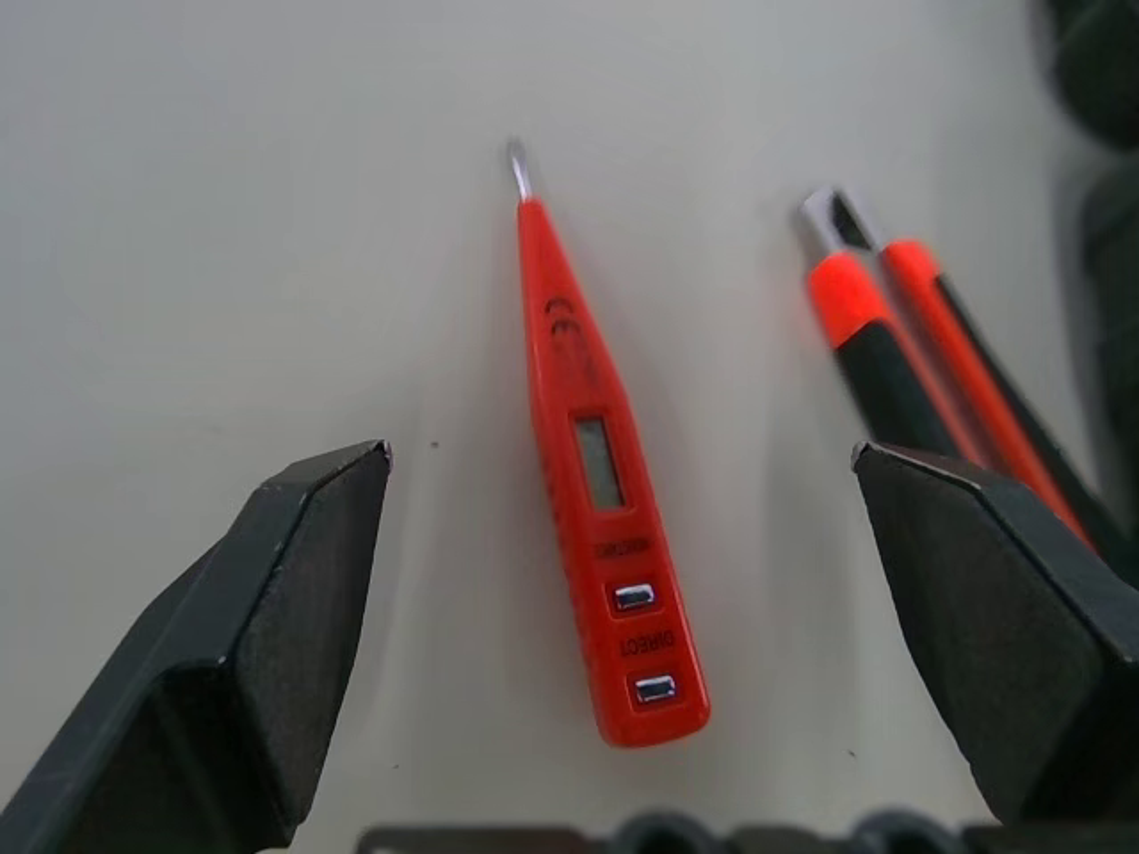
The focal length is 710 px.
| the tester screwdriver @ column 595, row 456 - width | 0.02 meters |
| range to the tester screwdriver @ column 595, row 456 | 0.12 meters |
